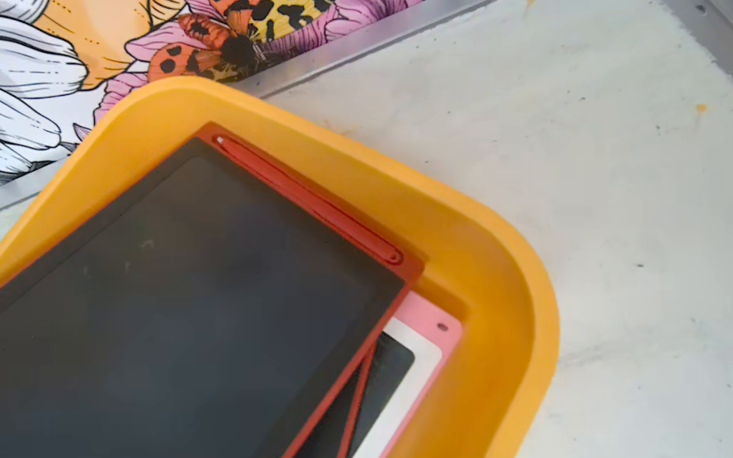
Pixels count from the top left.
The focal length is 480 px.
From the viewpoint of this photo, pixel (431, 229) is 0.229 m away.
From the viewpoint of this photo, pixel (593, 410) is 0.249 m away.
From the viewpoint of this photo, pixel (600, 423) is 0.247 m away.
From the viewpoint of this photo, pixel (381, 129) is 0.319 m away.
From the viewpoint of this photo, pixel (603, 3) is 0.344 m away.
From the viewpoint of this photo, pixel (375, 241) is 0.248 m away.
